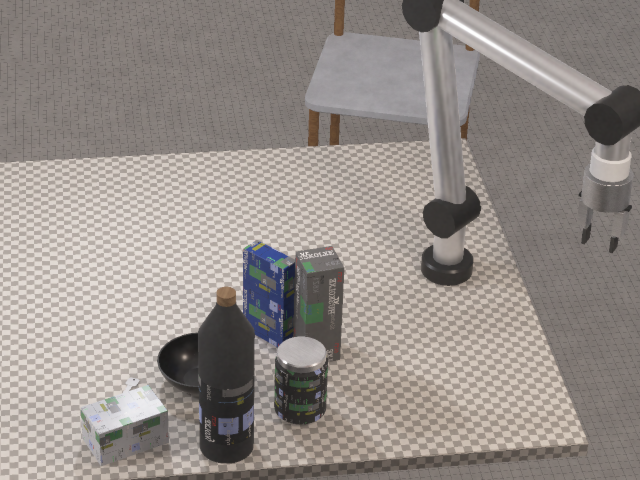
Seen from the camera, the bottle located at x=226, y=381 lies at a depth of 8.6 ft.
Out of the spot at x=513, y=21 and the spot at x=451, y=228, closest to the camera is the spot at x=451, y=228.
Straight-line distance, the bottle located at x=226, y=381 to the box located at x=124, y=425: 0.6 ft.
Looking at the box located at x=124, y=425 and the spot at x=295, y=226, what sits nearer the lens is the box located at x=124, y=425.
A straight line from the spot at x=262, y=261 to the spot at x=295, y=226 would be 1.3 ft long.
The camera is separated from the spot at x=262, y=261 by 9.5 ft.
The estimated depth of the spot at x=313, y=269 from the camera is 9.2 ft.
